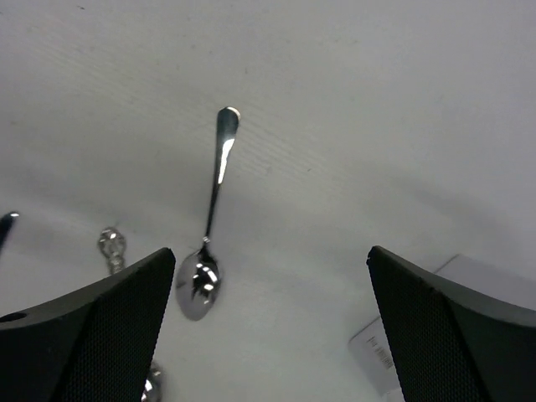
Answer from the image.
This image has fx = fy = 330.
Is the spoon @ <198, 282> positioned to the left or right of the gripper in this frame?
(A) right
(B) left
(B)
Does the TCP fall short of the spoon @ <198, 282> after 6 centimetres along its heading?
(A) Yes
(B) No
(B)
